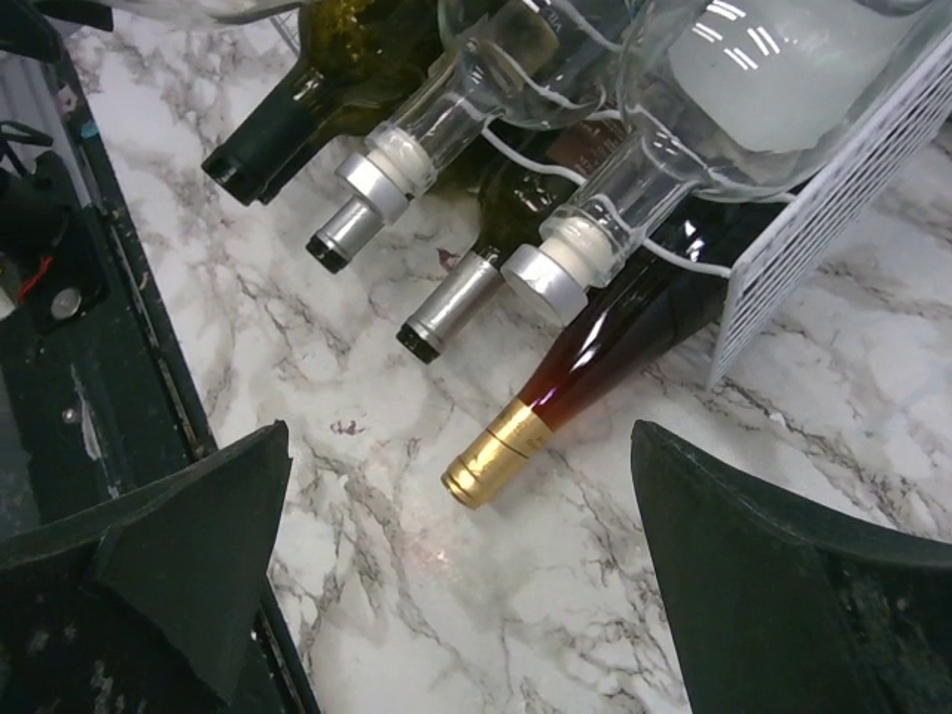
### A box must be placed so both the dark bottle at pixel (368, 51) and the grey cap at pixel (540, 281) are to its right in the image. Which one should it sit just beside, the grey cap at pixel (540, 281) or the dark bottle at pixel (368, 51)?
The dark bottle

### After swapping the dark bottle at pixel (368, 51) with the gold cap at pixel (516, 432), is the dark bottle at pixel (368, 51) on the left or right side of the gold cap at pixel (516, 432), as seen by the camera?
Right

